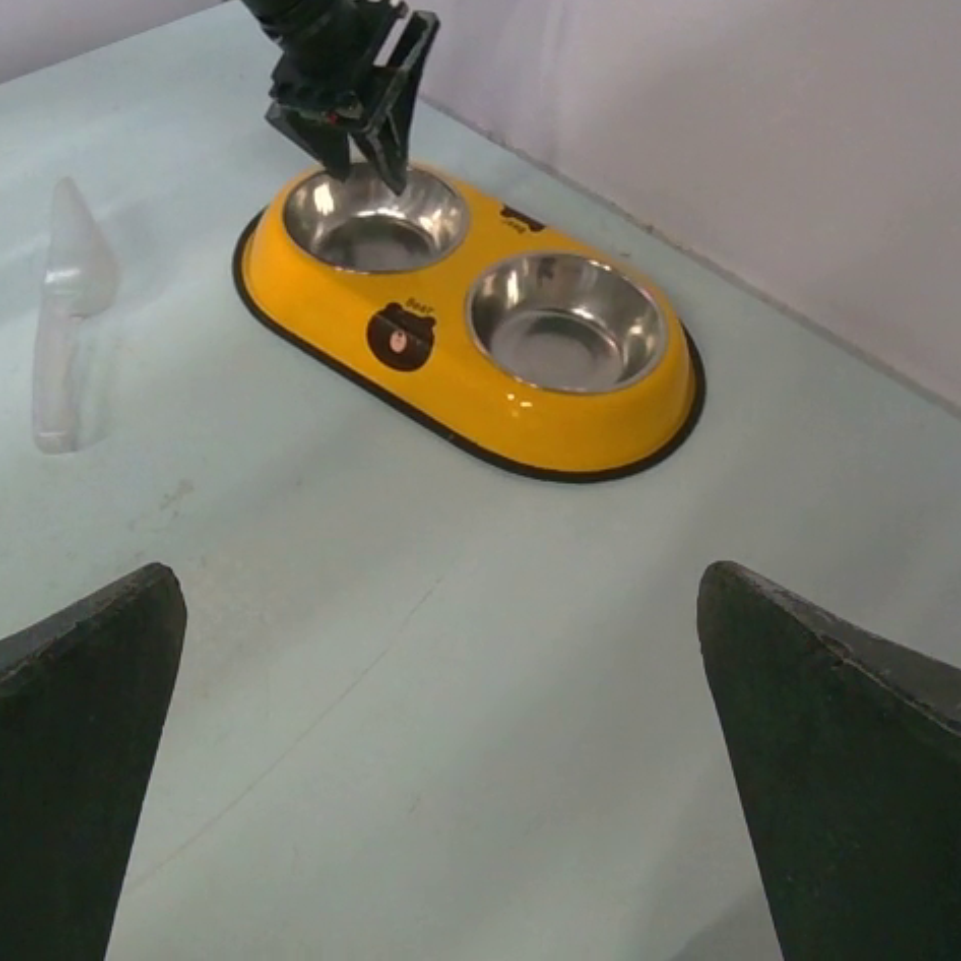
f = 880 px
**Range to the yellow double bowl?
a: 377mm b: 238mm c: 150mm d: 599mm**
d

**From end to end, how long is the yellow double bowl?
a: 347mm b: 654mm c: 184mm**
a

